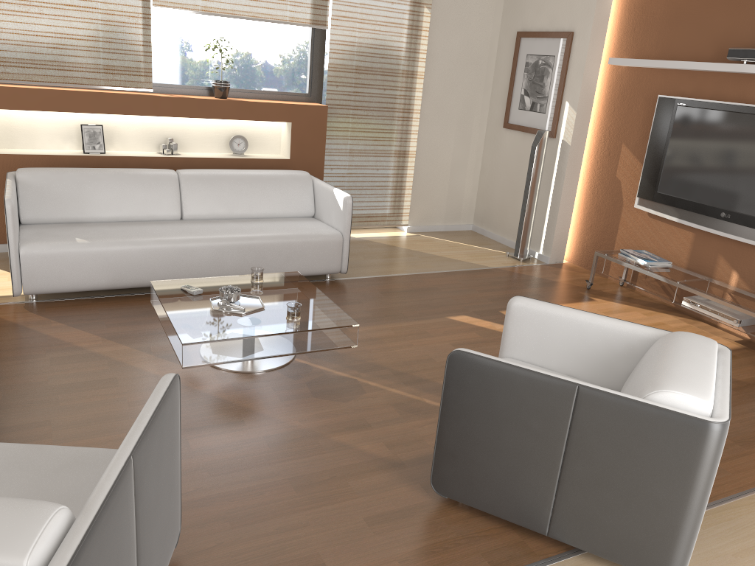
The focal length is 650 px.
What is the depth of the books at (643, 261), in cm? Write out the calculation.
Edge pixels: (618, 253), (671, 264)
Actual size ~ 42.2 cm
Size in the image = sqrt((671 - 618)**2 + (264 - 253)**2) = 54 px
Depth = focal length * actual size / size in the image = 650 * 42.2 / 54 = 508.0 cm
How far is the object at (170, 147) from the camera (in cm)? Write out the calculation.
Edge pixels: (159, 146), (177, 146)
Actual size ~ 15.5 cm
Size in the image = 177 - 159 = 18 px
Depth = focal length * actual size / size in the image = 650 * 15.5 / 18 = 559.7 cm
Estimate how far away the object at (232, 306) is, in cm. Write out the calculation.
Edge pixels: (218, 306), (244, 308)
Actual size ~ 14.1 cm
Size in the image = sqrt((244 - 218)**2 + (308 - 306)**2) = 26 px
Depth = focal length * actual size / size in the image = 650 * 14.1 / 26 = 352.5 cm
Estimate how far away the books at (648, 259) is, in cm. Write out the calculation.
Edge pixels: (619, 251), (671, 265)
Actual size ~ 41.7 cm
Size in the image = sqrt((671 - 619)**2 + (265 - 251)**2) = 54 px
Depth = focal length * actual size / size in the image = 650 * 41.7 / 54 = 501.9 cm
